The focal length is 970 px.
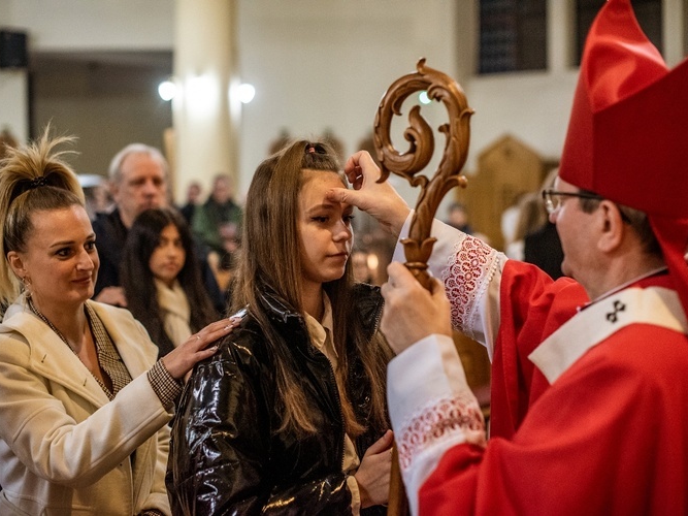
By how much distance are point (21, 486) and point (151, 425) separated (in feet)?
1.46

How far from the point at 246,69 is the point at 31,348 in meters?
12.1

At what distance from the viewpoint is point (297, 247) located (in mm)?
2216

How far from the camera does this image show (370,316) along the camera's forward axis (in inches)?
94.9

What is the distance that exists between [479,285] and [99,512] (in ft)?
3.71

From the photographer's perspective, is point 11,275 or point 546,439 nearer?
point 546,439

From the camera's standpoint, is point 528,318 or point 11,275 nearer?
point 528,318

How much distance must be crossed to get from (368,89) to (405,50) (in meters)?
0.76

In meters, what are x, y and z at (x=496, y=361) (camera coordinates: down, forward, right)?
(0.24, 2.26, 0.36)

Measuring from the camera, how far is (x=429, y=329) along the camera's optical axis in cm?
176

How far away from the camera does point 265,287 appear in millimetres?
2182

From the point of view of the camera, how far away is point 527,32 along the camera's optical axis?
549 inches

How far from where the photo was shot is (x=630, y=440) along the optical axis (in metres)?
1.55

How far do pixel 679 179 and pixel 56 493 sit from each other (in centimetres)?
168

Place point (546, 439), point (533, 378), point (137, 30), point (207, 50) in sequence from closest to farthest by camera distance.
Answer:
point (546, 439)
point (533, 378)
point (207, 50)
point (137, 30)

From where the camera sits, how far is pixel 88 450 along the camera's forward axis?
2264 millimetres

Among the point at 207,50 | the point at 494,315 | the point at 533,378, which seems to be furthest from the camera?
the point at 207,50

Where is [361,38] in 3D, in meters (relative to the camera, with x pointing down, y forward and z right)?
(-3.17, 14.00, 0.25)

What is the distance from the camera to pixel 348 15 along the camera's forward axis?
14.1m

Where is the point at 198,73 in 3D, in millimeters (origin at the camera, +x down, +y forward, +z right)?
(-2313, 12127, -1827)

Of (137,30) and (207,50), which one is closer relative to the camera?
(207,50)

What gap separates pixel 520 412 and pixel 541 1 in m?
12.5

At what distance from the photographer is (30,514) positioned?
243 centimetres
